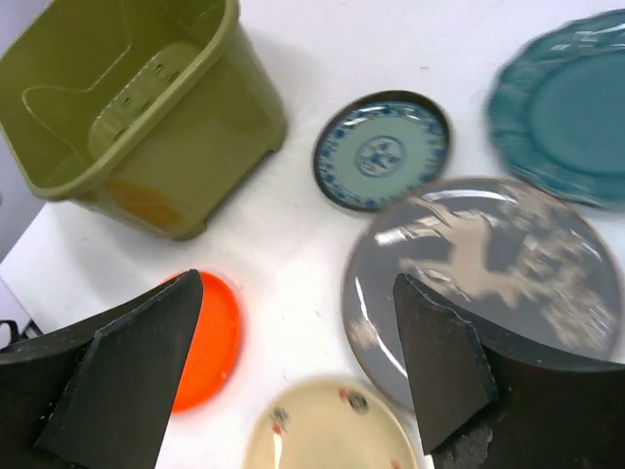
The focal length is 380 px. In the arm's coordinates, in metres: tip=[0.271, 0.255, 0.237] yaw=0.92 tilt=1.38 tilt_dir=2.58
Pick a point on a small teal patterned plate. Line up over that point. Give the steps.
Small teal patterned plate: at (383, 147)
Spot straight below the gripper: (403, 366)
Gap right in the image ~ 0.002 m
Gap up in the image ~ 0.230 m
Image right, in the arm's axes = (cos(yaw), sin(yaw)) = (cos(0.92), sin(0.92)) = (0.606, 0.796)
Image up, in the arm's axes = (-sin(yaw), cos(yaw)) = (-0.796, 0.606)
Move = gap right * image right + gap up * image up = 0.002 * (0.606, 0.796) + 0.230 * (-0.796, 0.606) = (-0.182, 0.141) m
New position = tip + move = (0.271, 0.255) + (-0.182, 0.141) = (0.089, 0.396) m
Distance to move = sqrt((-0.182)**2 + 0.141**2) = 0.230 m
Lined up already (within 0.02 m)? 0.230 >= 0.02, so no
